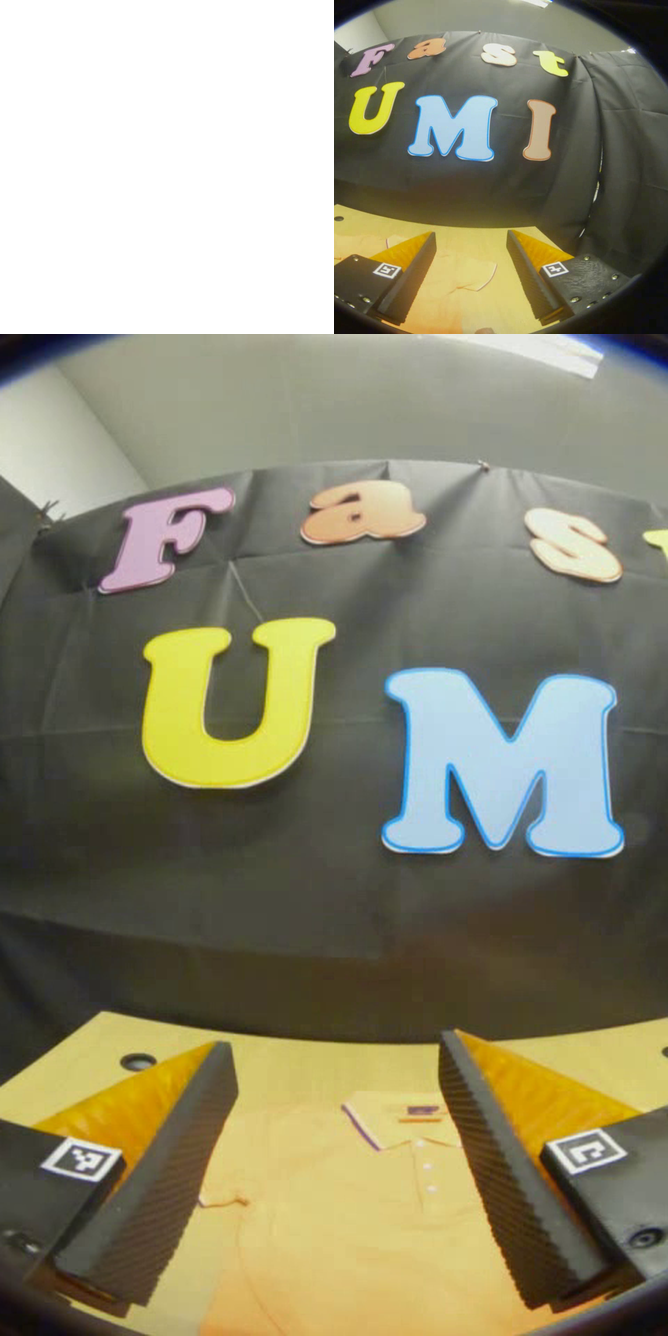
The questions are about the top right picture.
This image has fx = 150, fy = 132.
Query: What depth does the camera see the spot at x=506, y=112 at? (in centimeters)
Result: 58.9 cm.
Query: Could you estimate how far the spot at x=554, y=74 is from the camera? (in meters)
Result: 0.618 m.
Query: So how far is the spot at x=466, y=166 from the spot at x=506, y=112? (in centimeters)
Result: 30.9 cm.
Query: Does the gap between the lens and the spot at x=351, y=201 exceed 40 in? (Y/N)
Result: N.
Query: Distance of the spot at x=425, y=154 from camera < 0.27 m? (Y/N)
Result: N.
